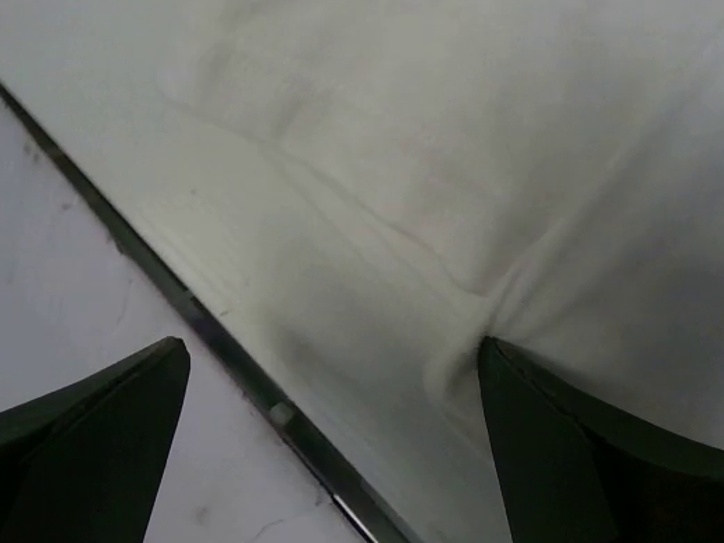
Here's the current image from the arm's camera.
Input: In this photo, does the spot at 250,306 lie less than 9cm from the point the shot was taken from? (Y/N)
Output: N.
Input: The spot at 293,410 is how far from the spot at 475,504? Report lengths in cm. Reply in plain English.
Output: Just about 7.3cm.
Input: How far is the spot at 254,521 located from the spot at 250,306? Report lengths in cm. Reply in plain English.
Output: Looks like 9.8cm.
Input: How far away does the spot at 475,504 sit from the point where this was shot? Report lengths in cm. Reply in plain English.
Output: I'd estimate 16.6cm.
Input: The spot at 139,136 to the spot at 34,378, how far? Report lengths in cm. Reply in plain English.
Output: My estimate is 18.0cm.
Input: How much more remote from the camera is the spot at 34,378 than the spot at 139,136? Report lengths in cm. Reply in plain English.
Output: The spot at 34,378 sits 9.9cm further back.
Input: What depth does the camera see the spot at 544,13 at? Report lengths in cm. Reply in plain English.
Output: Depth: 11.9cm.
